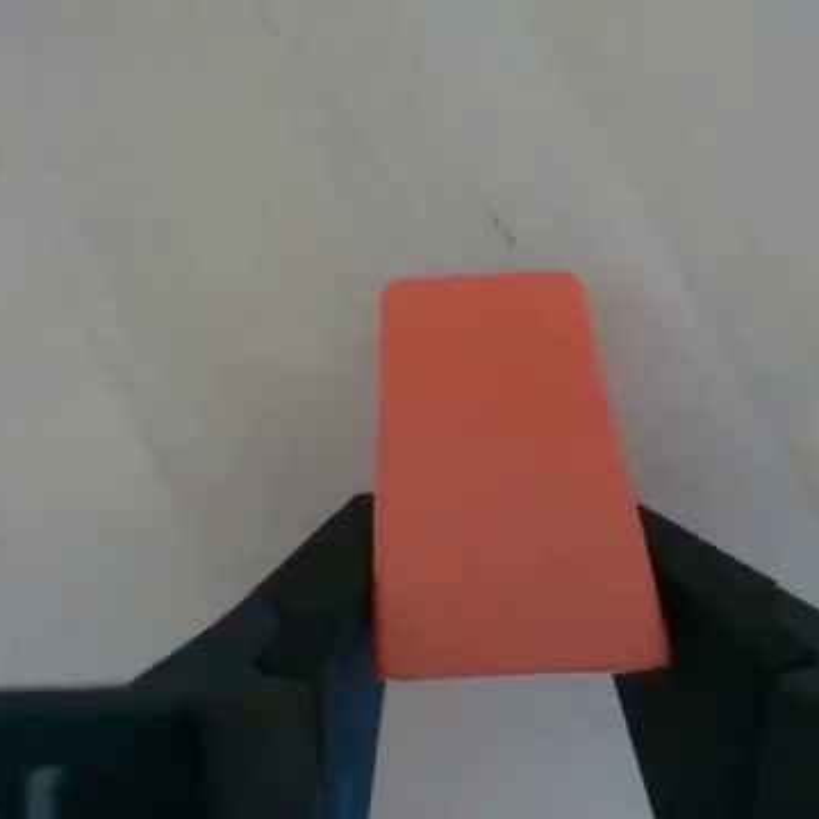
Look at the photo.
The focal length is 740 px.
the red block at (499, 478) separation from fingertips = 1.1 inches
